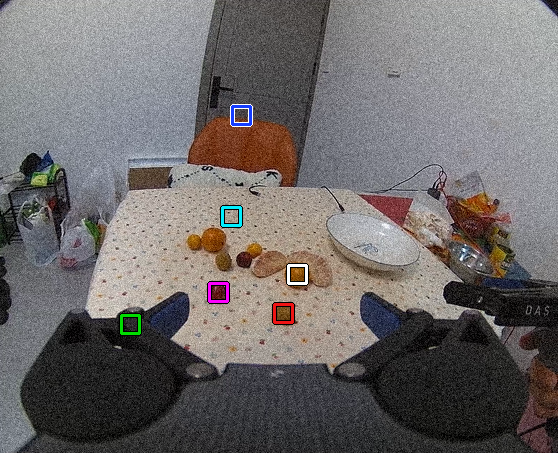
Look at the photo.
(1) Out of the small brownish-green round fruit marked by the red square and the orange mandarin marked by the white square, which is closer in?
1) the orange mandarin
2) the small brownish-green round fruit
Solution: 2)
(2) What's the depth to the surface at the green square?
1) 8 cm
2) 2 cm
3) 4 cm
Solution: 1)
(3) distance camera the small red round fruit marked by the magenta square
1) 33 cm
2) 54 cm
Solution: 1)
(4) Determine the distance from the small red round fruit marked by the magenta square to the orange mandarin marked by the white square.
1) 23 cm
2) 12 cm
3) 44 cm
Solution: 2)
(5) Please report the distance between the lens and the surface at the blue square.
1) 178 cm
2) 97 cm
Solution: 1)
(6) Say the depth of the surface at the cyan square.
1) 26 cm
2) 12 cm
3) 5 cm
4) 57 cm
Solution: 4)
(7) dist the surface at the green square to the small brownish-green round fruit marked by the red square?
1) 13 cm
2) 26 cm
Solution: 2)
